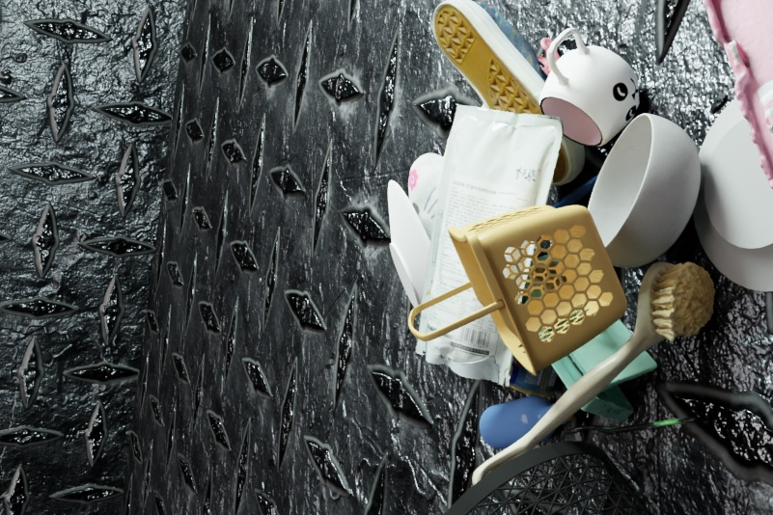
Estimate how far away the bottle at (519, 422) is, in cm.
92.8
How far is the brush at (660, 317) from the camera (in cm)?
75.5
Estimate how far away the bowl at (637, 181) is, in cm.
77.3
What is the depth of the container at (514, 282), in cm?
75.8
